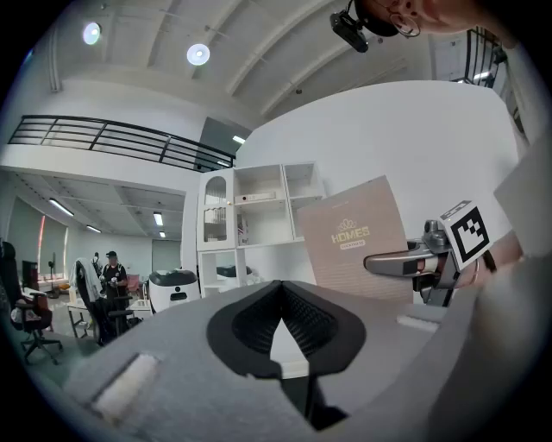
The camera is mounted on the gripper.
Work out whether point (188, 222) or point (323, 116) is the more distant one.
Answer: Of point (188, 222) and point (323, 116), the camera is farther from point (188, 222).
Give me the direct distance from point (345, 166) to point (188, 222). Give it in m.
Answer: The direct distance between point (345, 166) and point (188, 222) works out to 2.344 meters.
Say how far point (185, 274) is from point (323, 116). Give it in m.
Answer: distance from point (185, 274) to point (323, 116) is roughly 2.326 meters
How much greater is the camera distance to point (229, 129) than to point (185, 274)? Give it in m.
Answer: Point (229, 129) sits deeper in the scene than point (185, 274), by 2.158 meters.
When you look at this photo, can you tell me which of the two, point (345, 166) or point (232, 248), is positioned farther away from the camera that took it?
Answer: Between point (345, 166) and point (232, 248), the one lying at greater depth is point (345, 166).
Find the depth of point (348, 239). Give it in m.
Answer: The depth of point (348, 239) is 0.214 meters.
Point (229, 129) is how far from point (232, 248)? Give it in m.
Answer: Between point (232, 248) and point (229, 129), the distance is 3.969 meters.
